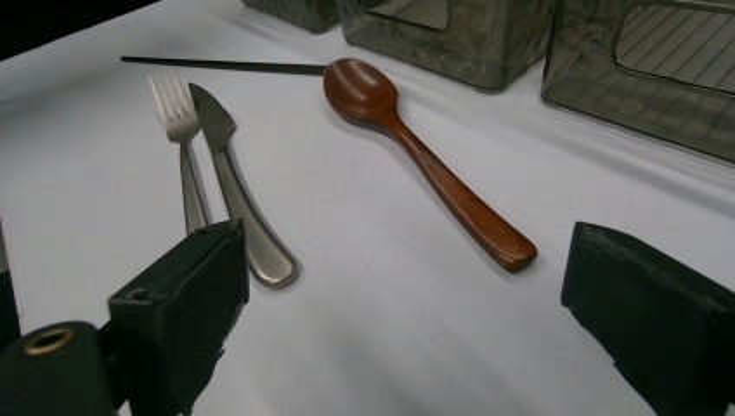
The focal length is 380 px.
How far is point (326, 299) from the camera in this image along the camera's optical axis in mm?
152

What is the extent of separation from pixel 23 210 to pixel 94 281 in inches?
4.14

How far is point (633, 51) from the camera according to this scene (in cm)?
17.4

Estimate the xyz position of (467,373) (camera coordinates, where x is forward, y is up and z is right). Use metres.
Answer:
(0.123, -0.054, 0.033)

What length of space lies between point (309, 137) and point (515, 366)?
165mm

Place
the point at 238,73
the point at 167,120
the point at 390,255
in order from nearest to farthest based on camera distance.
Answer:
the point at 390,255 < the point at 167,120 < the point at 238,73

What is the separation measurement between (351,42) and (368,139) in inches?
5.08

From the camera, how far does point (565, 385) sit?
0.379 feet

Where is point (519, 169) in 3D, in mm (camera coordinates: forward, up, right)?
(182, 19, 73)

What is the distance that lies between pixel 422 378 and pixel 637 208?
0.114 m

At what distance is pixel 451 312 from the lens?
13.8 cm

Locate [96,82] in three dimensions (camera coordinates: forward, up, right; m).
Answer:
(0.356, 0.119, -0.258)

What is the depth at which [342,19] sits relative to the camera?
0.965ft

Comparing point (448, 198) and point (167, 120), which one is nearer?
point (448, 198)

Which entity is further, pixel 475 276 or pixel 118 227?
pixel 118 227

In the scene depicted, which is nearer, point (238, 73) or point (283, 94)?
point (283, 94)

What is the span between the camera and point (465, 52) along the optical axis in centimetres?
22.4

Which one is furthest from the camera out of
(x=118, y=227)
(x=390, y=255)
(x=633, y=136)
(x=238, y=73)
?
(x=238, y=73)

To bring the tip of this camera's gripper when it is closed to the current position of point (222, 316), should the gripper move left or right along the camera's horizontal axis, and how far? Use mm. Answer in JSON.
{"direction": "left", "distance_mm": 38}

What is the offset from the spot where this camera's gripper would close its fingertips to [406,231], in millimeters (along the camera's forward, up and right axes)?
(55, -4, 9)

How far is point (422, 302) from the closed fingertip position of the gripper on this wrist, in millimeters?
44

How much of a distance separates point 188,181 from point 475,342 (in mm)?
181

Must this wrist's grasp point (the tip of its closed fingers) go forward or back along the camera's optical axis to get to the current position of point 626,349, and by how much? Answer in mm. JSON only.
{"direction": "back", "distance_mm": 37}

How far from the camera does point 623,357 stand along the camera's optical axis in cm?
7.6

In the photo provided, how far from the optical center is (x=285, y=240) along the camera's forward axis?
178mm

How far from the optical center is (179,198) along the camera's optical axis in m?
0.215

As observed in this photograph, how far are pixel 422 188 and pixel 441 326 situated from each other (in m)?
0.071
